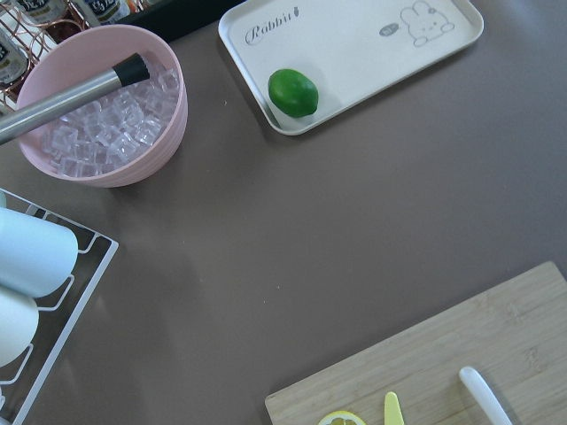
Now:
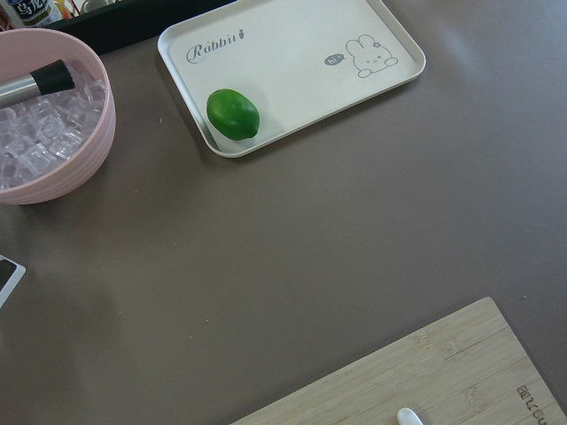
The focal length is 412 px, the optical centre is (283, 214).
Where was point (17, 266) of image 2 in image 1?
[111, 242]
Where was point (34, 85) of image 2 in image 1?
[115, 78]
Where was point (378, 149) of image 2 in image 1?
[437, 119]
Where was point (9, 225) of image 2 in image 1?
[101, 205]
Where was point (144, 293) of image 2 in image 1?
[221, 263]
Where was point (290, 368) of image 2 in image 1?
[356, 329]
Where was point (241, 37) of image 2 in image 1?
[296, 15]
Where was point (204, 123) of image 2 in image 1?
[266, 103]
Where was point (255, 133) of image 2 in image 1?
[314, 110]
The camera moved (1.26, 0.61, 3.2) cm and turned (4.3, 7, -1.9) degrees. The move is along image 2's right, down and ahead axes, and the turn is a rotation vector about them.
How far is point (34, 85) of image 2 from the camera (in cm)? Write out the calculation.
In image 1: (115, 78)
Lens distortion: small
Without the rotation = (115, 78) rotated by (-4.3, -7, 1.9) degrees = (62, 98)
Shift in x = 62 - 34 = 28 px
Pixels from centre = 62 - 283 = -221 px
Depth = (focal length · move right - pixels from centre · move ahead) / shift = (412 · 1.26 - (-221) · 3.2) / 28 = (519.12 - (-707.2)) / 28 = 1226.32 / 28 = 43.8 cm
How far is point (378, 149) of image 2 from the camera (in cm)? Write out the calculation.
In image 1: (437, 119)
Lens distortion: small
Without the rotation = (437, 119) rotated by (-4.3, -7, 1.9) degrees = (383, 158)
Shift in y = 158 - 149 = 9 px, too small to triangulate
Estimated depth ≈ 50.0 cm
